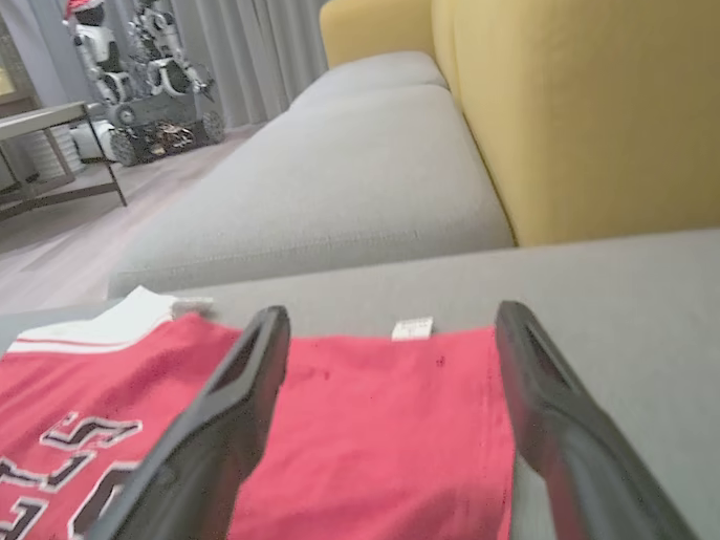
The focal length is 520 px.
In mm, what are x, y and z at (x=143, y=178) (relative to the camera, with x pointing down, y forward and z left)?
(-486, 2829, 1156)

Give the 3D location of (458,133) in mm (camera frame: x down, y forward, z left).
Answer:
(-259, 981, -188)

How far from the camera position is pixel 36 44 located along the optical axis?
138.22 inches

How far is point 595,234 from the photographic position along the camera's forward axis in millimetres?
557

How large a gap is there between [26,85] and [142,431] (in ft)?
11.47

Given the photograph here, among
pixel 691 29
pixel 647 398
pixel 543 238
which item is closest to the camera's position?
pixel 647 398

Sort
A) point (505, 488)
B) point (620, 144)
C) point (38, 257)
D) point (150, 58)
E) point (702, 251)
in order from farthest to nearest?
point (150, 58)
point (38, 257)
point (620, 144)
point (702, 251)
point (505, 488)

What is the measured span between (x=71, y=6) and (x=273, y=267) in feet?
11.59

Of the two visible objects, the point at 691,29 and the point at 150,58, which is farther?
the point at 150,58

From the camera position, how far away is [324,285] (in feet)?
1.47

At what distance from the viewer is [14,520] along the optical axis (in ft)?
0.88

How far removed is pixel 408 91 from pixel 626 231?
101.9 cm

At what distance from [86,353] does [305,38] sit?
356.9cm

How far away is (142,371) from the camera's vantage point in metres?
0.33

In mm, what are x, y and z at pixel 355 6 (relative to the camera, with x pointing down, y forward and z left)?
(-1361, 2698, 19)

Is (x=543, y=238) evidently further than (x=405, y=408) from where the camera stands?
Yes

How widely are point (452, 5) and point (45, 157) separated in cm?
265.6

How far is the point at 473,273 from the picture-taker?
1.362 ft

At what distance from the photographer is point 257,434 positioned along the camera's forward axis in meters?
0.09

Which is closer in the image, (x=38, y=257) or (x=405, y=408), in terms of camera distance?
(x=405, y=408)

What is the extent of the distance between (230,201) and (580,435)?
2.452ft

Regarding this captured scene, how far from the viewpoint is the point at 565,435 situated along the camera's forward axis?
7.4 cm

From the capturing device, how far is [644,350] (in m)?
0.29
